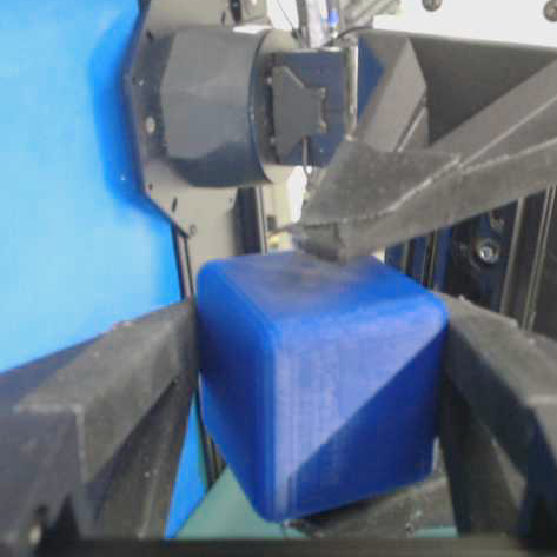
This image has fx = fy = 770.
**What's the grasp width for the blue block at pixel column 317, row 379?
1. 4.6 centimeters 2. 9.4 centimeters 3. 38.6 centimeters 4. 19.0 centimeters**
1.

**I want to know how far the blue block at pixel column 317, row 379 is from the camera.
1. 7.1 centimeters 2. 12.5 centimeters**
2.

